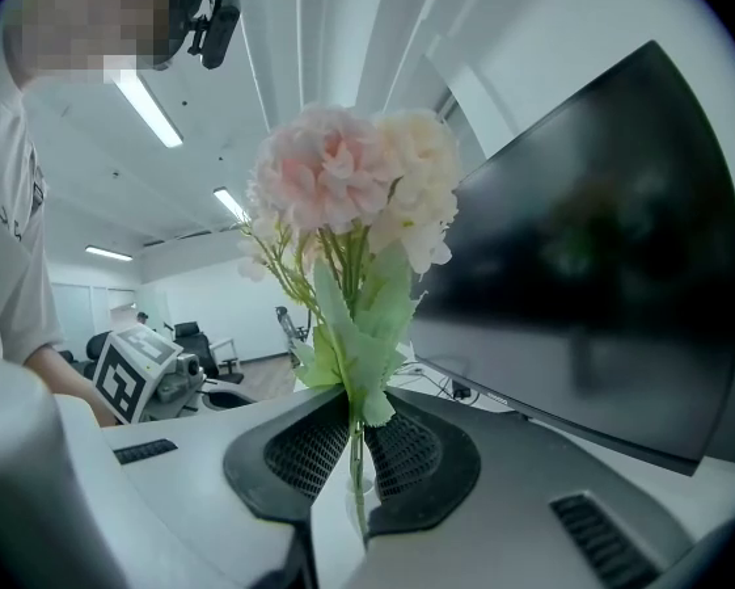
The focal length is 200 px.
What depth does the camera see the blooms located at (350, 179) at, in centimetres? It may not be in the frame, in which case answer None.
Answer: 8.4 centimetres
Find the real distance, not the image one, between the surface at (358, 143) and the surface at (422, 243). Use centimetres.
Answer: 6.0 centimetres
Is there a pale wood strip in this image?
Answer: nope
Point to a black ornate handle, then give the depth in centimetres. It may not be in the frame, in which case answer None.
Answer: None
